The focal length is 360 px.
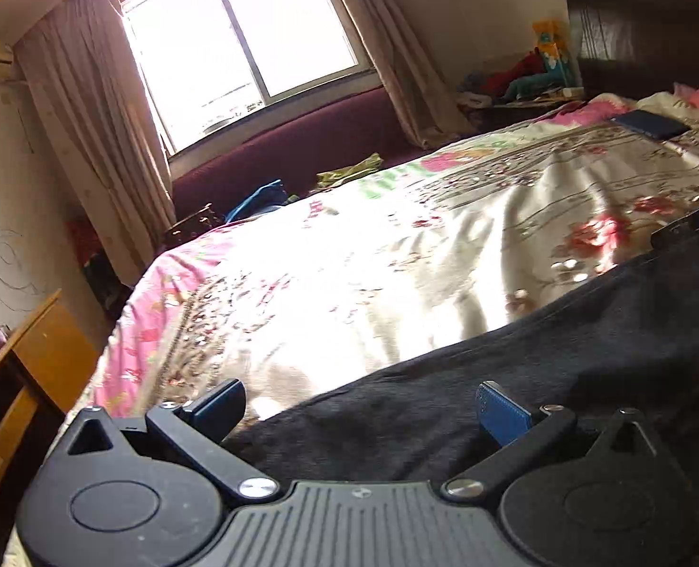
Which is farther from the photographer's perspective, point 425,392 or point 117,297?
point 117,297

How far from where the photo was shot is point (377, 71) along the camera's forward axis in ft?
5.758

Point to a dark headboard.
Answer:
(652, 33)

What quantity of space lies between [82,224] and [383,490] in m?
2.401

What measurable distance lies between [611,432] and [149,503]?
0.350 feet

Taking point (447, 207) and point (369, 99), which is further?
point (369, 99)

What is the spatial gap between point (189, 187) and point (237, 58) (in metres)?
0.925

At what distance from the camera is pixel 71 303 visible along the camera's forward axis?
1574mm

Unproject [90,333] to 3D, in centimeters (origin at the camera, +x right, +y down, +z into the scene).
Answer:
(-151.9, 26.5, 165.5)

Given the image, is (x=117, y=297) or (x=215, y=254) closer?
(x=215, y=254)

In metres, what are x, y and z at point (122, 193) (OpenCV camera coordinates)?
(-1.298, -0.532, 1.677)

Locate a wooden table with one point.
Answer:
[30, 365]

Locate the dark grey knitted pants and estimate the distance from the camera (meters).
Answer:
(524, 375), 0.239 meters

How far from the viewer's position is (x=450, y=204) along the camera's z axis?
604 millimetres

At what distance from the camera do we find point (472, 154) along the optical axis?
0.869m

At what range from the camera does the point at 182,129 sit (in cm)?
199.5

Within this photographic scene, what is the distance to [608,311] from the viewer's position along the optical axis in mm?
253

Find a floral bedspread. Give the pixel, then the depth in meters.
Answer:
(405, 247), 0.516 meters

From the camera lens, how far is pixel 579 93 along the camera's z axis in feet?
3.976

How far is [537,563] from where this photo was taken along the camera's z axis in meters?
0.035
